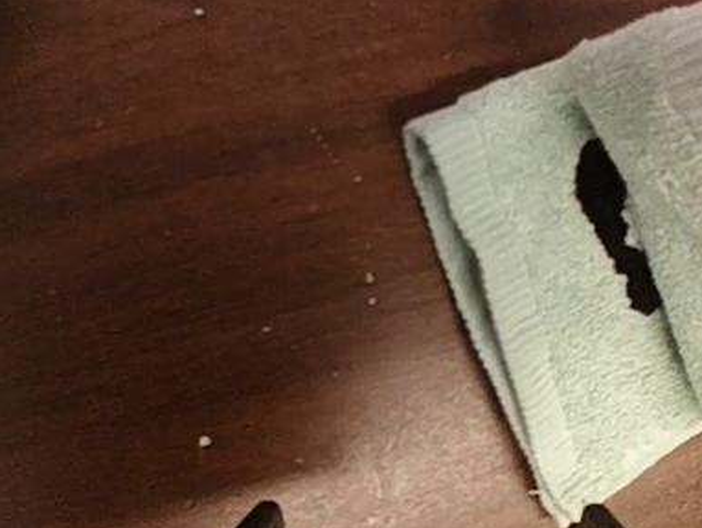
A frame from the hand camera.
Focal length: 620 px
Under 9 centimeters from the camera, the spot at pixel 366,523? Yes or no?
=> no
What's the depth of the green towel @ 555,309 in this frame? Report lengths in cm.
=> 15.4
Depth to the spot at pixel 4,126, please. Report lengths in cm.
=> 13.4
